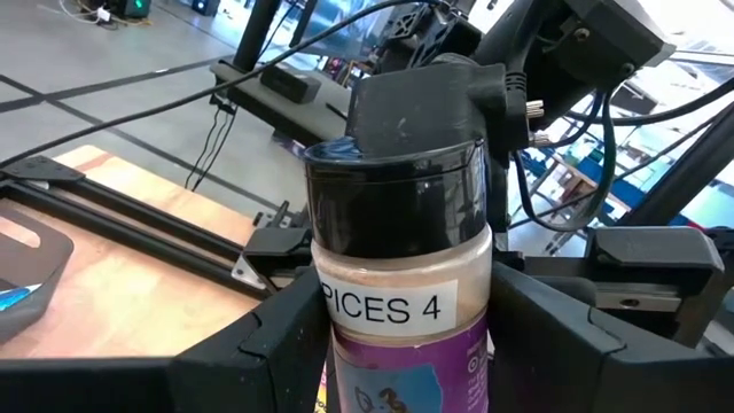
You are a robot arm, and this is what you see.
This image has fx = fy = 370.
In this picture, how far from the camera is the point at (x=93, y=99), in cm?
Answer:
The point at (x=93, y=99) sits about 214.4 centimetres away.
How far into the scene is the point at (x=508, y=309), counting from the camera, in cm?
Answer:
Roughly 8.8 centimetres.
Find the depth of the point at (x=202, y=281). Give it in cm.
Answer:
About 46.8 centimetres from the camera.
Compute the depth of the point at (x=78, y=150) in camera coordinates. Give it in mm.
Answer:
Its depth is about 534 millimetres.
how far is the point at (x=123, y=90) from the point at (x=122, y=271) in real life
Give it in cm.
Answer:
My estimate is 253.4 centimetres.
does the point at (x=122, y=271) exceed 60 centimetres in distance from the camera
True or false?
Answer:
false
